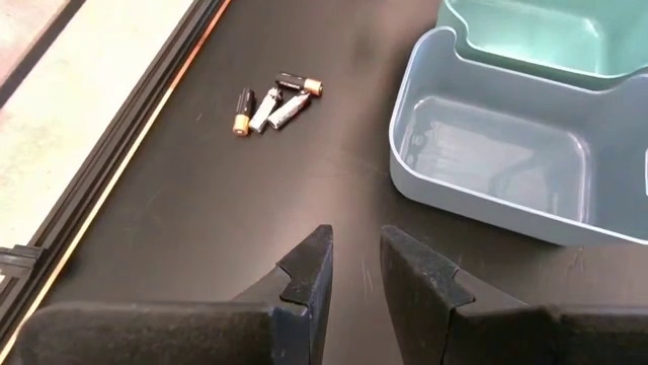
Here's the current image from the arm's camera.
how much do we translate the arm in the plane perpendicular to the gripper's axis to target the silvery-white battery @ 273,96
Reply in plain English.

Jog 6.5 cm left and 2.7 cm up.

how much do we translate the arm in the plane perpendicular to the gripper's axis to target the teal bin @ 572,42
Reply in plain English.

Jog 26.7 cm right and 8.3 cm up.

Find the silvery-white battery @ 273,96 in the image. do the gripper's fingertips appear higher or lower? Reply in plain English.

In the image, the gripper's fingertips appear lower than the silvery-white battery @ 273,96.

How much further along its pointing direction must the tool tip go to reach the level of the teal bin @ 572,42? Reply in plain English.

The teal bin @ 572,42: 30.5 cm.

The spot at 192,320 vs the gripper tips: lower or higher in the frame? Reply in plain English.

In the frame, the spot at 192,320 appears lower than the gripper tips.

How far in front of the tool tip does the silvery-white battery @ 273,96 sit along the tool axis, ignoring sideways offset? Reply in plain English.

Around 24.5 cm to go.

